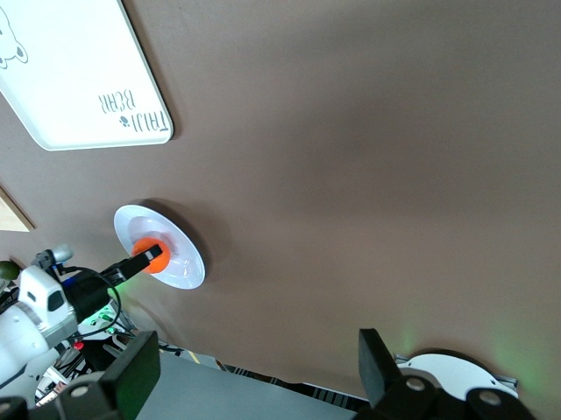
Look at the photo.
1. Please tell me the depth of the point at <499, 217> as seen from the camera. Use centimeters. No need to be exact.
38 cm
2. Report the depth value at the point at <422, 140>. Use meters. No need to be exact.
0.37 m
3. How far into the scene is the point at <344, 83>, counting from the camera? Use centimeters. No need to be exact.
37 cm
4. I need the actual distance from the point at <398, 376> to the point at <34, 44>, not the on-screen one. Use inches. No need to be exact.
26 in
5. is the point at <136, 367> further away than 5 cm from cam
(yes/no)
Yes
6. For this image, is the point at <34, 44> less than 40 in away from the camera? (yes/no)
Yes
